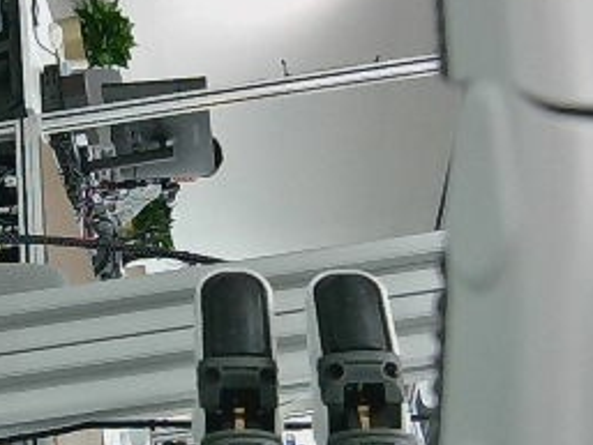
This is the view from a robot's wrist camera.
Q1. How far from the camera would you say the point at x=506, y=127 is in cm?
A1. 7.5 cm

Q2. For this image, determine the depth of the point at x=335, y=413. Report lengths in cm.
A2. 21.8 cm

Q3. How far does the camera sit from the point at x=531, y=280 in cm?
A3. 7.1 cm

